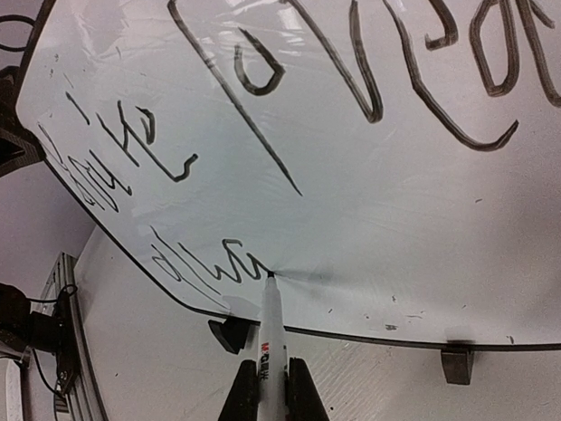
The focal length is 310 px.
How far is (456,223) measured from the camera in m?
0.078

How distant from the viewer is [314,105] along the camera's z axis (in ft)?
0.240

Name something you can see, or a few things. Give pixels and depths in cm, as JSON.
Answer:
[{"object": "white marker", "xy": [270, 343], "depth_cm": 10.3}, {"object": "whiteboard", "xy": [381, 241], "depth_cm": 9.7}]

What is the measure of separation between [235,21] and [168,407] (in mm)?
305

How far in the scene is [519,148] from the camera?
55 millimetres

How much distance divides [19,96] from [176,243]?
5.16 inches

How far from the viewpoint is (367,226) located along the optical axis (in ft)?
0.312

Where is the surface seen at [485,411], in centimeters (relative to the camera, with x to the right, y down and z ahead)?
(10.9, 10.6, 11.7)

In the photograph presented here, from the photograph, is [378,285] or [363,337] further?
[363,337]

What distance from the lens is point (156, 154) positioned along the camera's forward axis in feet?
0.373

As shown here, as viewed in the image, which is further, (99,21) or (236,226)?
(236,226)

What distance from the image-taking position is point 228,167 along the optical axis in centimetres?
10.3

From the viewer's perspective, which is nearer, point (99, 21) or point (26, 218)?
point (99, 21)

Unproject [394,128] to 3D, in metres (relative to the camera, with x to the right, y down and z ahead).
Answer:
(0.027, -0.019, 0.068)

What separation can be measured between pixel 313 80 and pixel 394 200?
3.9 centimetres

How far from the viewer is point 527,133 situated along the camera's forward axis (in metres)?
0.052

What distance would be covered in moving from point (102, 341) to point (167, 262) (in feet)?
0.921

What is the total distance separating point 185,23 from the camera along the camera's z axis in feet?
0.224
